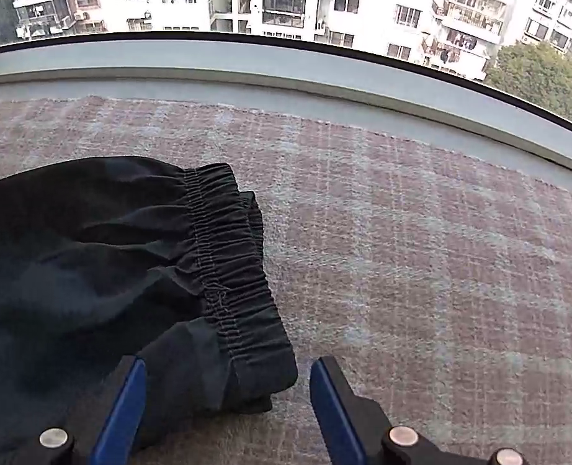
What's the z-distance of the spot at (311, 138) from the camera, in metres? 0.243
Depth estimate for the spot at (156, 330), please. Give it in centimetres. 14.1
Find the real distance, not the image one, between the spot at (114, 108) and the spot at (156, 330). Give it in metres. 0.190
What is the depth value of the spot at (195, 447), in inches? 5.2
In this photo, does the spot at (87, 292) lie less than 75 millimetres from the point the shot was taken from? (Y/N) N
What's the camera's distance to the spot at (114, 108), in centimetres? 25.3
